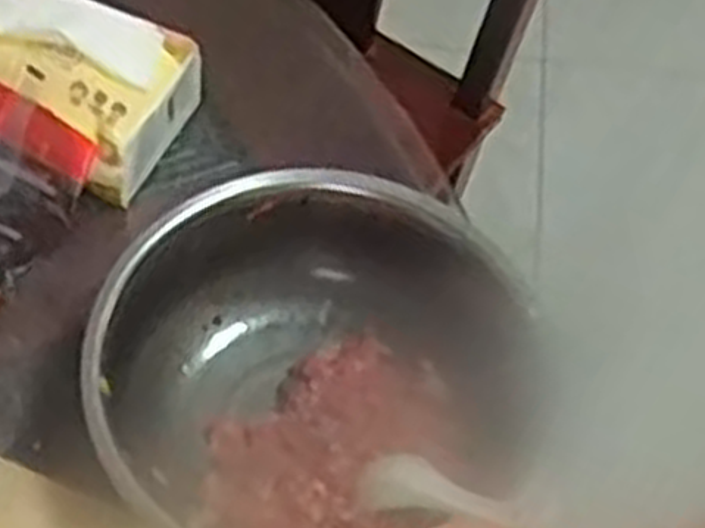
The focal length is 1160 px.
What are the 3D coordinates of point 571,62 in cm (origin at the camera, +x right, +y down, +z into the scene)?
(31.0, -28.9, 178.6)

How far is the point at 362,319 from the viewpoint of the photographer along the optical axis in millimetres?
662

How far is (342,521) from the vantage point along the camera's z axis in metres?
0.580

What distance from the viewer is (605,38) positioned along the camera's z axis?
1843 millimetres

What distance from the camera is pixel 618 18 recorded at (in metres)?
1.899

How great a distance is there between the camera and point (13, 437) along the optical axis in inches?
23.97

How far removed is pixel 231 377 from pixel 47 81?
0.659ft

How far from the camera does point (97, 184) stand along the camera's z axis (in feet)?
2.222

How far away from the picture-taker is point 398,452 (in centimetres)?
60.5

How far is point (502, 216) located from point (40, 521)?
1.291m

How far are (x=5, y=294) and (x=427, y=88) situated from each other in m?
0.631

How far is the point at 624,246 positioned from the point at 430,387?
1235 mm

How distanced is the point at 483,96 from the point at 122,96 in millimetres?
585

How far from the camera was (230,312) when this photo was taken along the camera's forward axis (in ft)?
2.156

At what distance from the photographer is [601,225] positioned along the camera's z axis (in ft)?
5.926

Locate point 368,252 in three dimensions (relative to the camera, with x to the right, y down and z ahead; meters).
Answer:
(0.007, -0.006, 0.639)

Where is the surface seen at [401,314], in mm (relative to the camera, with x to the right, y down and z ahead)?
(25, 28, 653)
